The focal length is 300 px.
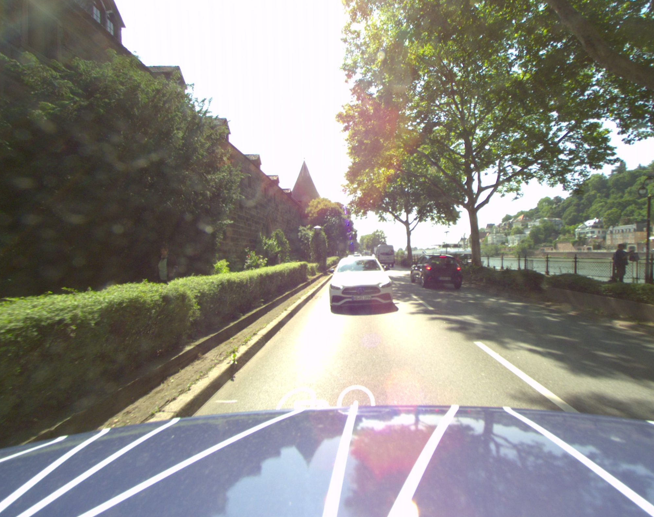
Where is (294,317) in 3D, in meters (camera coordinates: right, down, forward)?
(-0.81, 1.57, 8.00)

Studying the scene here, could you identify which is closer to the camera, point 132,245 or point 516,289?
point 132,245

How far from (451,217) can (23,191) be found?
150 feet

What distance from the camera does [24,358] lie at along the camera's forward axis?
7.99ft

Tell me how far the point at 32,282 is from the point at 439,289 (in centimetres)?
1350

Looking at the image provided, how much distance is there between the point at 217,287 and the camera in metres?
5.48

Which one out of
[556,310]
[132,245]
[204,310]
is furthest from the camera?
[132,245]

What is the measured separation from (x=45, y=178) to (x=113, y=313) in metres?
4.94

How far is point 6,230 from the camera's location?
23.4ft

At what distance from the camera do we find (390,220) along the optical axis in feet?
170

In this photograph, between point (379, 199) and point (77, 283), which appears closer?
point (77, 283)

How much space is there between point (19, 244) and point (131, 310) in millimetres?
6046

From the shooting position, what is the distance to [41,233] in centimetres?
725

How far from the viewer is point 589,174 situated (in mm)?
18931

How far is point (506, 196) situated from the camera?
80.5 ft

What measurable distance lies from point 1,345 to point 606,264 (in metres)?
18.7

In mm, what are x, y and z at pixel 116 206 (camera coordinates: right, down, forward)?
(-5054, -1250, 7737)

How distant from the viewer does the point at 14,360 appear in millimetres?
2335

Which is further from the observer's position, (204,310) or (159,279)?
(159,279)

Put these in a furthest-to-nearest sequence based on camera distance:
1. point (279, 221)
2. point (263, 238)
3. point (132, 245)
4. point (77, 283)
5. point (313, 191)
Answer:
point (313, 191), point (279, 221), point (263, 238), point (77, 283), point (132, 245)

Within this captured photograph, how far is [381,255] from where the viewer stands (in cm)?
3293

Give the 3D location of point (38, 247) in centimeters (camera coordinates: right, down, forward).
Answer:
(-629, -25, 720)

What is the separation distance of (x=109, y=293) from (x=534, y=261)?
21832 mm
